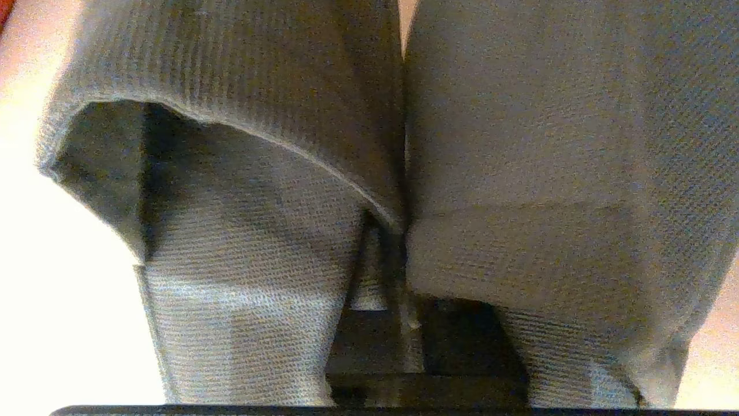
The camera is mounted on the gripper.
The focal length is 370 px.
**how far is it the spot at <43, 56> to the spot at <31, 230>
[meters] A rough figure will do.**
0.15 meters

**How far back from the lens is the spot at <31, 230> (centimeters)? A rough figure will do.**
25 centimeters

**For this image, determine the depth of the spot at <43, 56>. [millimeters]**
300 millimeters

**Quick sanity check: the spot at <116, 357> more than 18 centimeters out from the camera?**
yes

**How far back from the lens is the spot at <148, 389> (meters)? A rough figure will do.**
0.27 meters

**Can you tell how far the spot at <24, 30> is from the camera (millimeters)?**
314 millimeters

